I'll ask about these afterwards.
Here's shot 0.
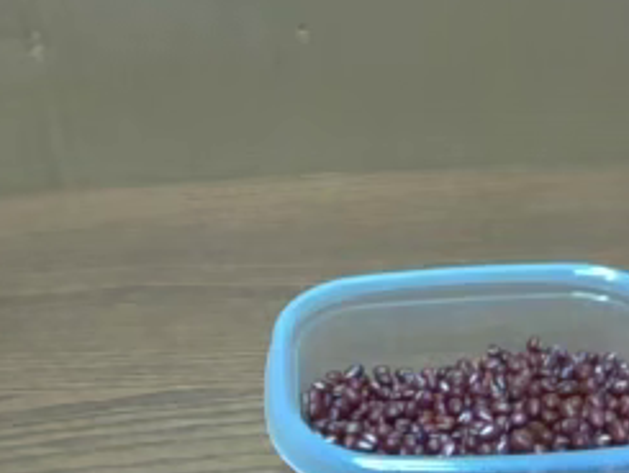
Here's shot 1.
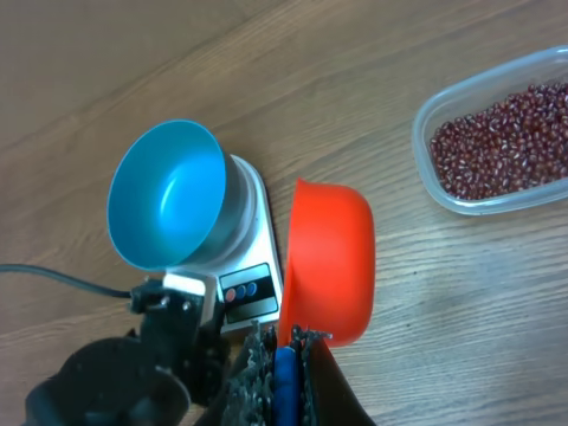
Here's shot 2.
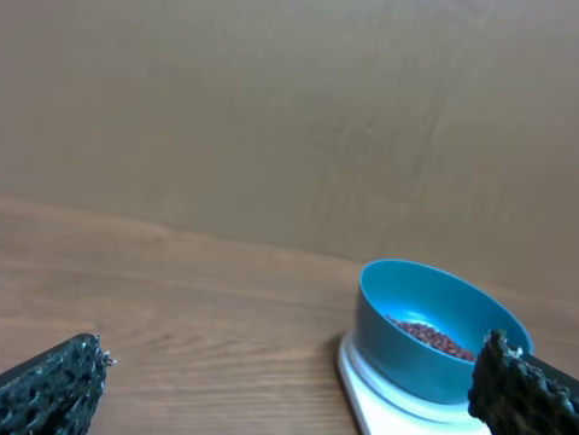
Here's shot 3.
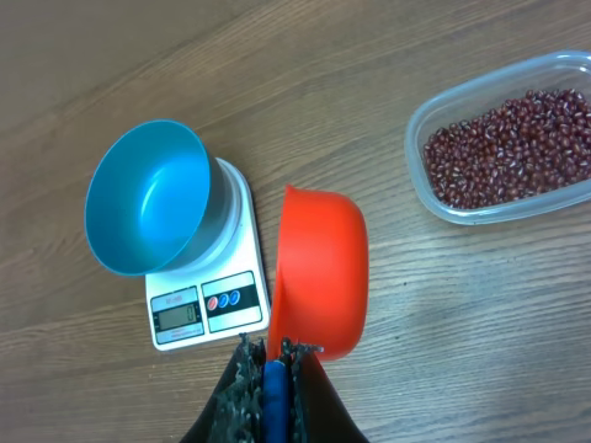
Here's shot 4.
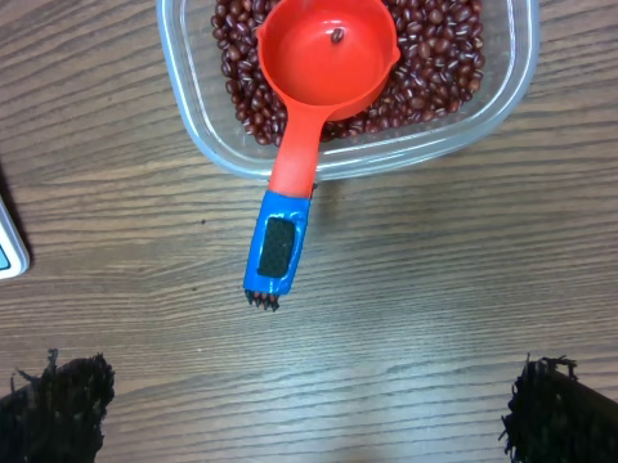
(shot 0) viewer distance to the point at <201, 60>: 23in.
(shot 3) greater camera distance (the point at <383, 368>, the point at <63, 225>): The point at <63, 225>.
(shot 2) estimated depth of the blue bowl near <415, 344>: 12in.
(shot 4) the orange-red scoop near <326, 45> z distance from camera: 8in.
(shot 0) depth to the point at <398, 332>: 14in.
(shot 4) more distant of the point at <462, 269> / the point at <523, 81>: The point at <462, 269>.
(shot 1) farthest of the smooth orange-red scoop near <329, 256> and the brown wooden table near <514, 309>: The brown wooden table.
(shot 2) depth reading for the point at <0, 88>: 21in.
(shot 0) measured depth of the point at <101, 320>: 19in.
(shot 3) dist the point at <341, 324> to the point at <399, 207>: 12in.
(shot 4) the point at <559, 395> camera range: 3in.
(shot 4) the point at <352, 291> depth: 11in.
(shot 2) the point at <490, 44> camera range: 23in.
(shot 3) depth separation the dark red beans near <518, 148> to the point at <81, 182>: 11in.
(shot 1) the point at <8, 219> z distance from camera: 29in.
